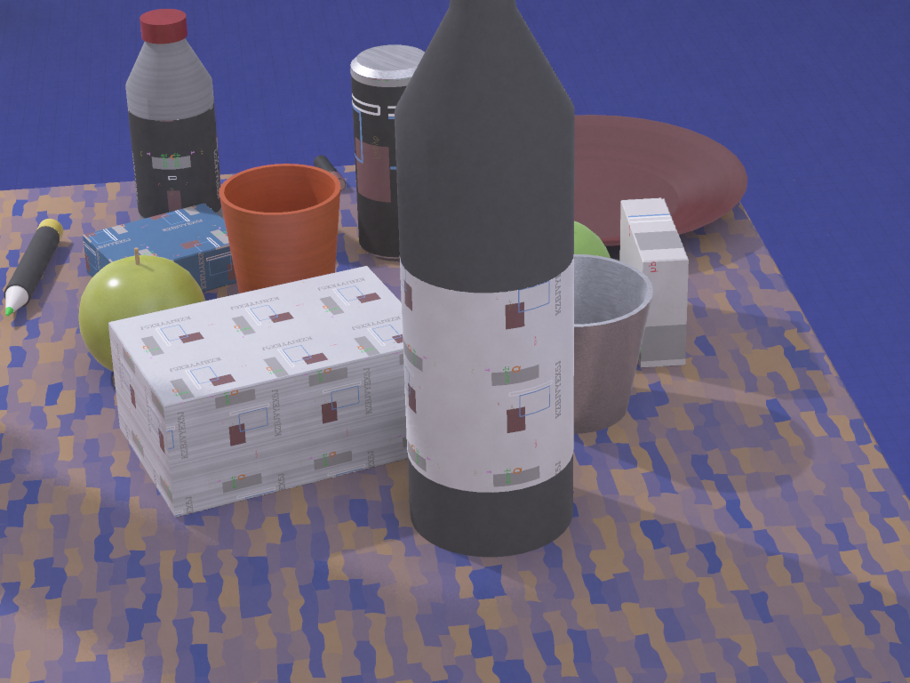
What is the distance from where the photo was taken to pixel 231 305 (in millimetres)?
1254

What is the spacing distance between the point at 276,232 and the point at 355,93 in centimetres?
15.2

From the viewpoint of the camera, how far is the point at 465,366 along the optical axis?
3.604 ft

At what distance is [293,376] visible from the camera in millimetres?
1182

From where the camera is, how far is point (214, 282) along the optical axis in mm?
1424

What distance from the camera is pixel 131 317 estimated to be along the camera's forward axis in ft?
4.079

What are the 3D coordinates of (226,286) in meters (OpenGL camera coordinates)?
(-0.148, 0.035, -1.429)

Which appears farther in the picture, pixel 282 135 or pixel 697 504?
pixel 282 135

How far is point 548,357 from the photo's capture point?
1.107 m

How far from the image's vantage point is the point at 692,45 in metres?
4.273

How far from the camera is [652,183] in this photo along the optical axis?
5.064 ft

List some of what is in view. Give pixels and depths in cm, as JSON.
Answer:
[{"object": "cup", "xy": [281, 236], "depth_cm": 129.8}]

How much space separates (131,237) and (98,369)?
0.127m

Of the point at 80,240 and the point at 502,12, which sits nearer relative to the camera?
the point at 502,12

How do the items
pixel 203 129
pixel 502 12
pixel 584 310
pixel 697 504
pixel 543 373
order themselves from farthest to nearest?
pixel 203 129
pixel 584 310
pixel 697 504
pixel 543 373
pixel 502 12

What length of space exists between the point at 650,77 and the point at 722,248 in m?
2.715

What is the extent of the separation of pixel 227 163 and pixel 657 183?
2362 mm

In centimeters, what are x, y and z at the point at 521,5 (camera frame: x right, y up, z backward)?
(13.5, 68.2, -449.0)
